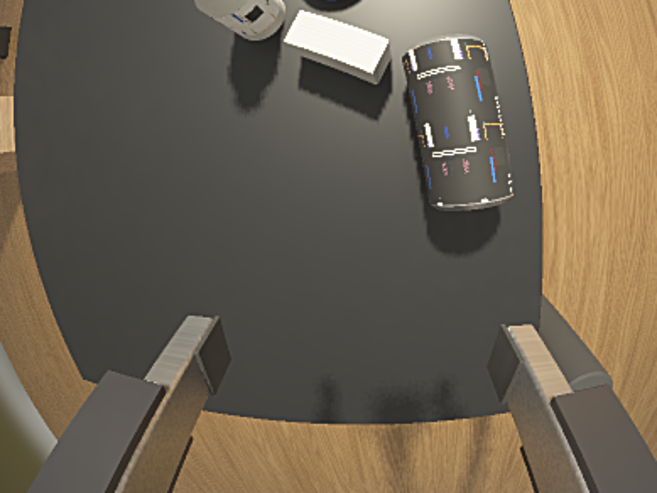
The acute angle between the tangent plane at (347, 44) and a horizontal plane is 0 deg.
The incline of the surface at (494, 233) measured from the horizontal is 0 deg.
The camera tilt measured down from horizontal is 69 deg.
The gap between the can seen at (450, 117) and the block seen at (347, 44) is 13 mm.
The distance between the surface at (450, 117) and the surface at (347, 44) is 96 mm.
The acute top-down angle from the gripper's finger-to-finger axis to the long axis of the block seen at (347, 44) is 24 deg.
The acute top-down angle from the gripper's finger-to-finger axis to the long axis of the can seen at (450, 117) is 77 deg.
